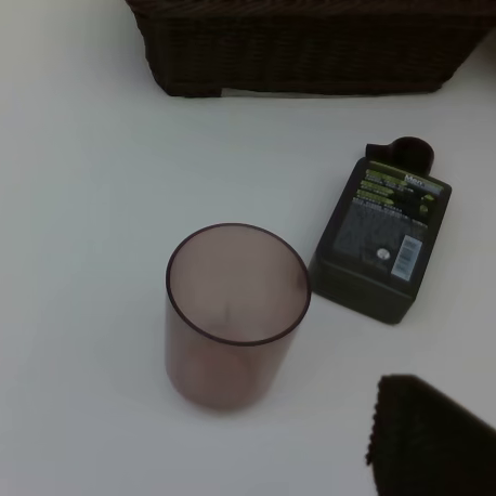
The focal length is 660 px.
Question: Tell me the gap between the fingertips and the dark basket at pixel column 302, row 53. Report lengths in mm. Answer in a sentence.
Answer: The separation between the fingertips and the dark basket at pixel column 302, row 53 measures 391 millimeters.

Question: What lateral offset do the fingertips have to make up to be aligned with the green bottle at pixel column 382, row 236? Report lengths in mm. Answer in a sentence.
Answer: To be in line with the green bottle at pixel column 382, row 236, the fingertips should slide 134 millimeters to the right.

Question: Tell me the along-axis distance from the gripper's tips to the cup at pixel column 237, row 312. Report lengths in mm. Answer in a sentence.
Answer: Only counting the approach direction, the cup at pixel column 237, row 312 is forward of the fingertip plane by 216 millimeters.

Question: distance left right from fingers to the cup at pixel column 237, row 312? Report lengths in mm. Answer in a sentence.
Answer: To be in line with the cup at pixel column 237, row 312, the fingertips should slide 43 millimeters to the right.

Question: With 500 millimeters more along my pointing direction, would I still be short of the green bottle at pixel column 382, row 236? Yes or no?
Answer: no

